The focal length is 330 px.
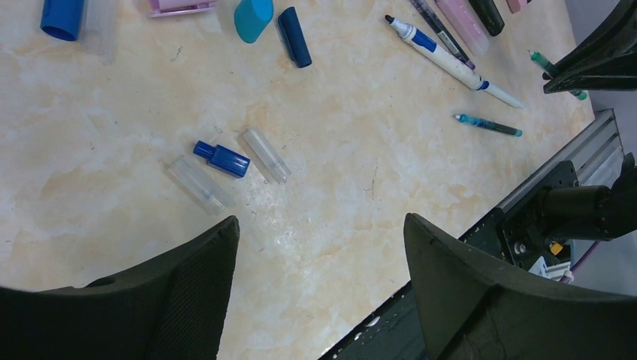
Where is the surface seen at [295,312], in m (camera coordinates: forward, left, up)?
(0.229, 0.020, -0.094)

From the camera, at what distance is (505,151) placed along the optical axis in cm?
38.2

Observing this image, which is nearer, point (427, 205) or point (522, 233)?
point (427, 205)

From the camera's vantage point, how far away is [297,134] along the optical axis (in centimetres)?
23.9

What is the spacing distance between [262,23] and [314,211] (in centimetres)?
13.2

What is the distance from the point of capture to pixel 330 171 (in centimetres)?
25.3

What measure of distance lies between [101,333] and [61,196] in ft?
0.489

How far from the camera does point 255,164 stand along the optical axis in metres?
0.221

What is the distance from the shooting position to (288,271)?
0.749 ft

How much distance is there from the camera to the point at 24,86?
0.527 ft

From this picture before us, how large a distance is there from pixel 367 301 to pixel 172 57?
22.5 cm

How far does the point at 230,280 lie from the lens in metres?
0.132

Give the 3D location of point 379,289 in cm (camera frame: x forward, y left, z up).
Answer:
(26.9, -4.6, -9.1)

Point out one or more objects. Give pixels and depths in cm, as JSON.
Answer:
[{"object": "teal cap", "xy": [253, 18], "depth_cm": 20.0}, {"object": "dark blue cap", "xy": [294, 37], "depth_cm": 23.3}, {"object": "small blue pen cap", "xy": [221, 160], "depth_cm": 19.8}]

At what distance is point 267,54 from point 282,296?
171mm

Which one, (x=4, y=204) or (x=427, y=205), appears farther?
(x=427, y=205)

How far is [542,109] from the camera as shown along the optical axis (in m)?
0.438

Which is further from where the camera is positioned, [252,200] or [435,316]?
[252,200]
